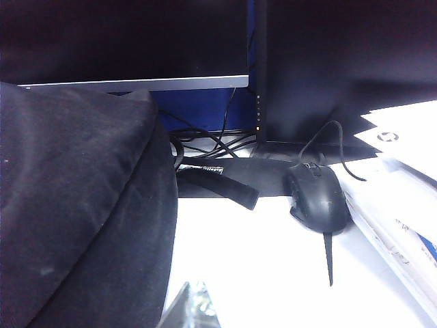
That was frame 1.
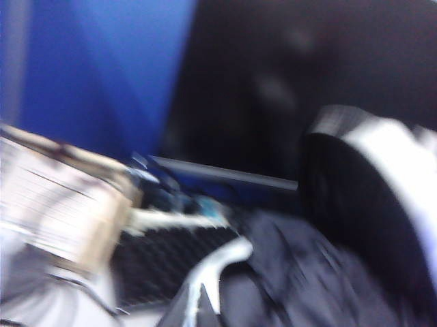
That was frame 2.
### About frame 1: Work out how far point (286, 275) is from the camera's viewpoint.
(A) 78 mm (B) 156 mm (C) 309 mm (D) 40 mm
C

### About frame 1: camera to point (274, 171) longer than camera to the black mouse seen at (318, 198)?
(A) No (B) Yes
B

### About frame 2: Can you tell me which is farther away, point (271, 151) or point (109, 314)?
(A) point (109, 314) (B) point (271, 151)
B

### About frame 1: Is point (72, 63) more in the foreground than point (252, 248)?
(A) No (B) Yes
A

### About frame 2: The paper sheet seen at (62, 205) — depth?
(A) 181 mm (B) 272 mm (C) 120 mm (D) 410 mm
D

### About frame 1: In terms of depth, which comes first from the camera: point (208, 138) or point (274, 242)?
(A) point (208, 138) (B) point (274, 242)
B

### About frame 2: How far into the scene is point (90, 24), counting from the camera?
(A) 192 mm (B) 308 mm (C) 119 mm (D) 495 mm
D

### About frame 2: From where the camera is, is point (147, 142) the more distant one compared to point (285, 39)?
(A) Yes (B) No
A

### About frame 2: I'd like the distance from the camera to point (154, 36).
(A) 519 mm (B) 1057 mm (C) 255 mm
A

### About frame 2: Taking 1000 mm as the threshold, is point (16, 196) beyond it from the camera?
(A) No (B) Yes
A

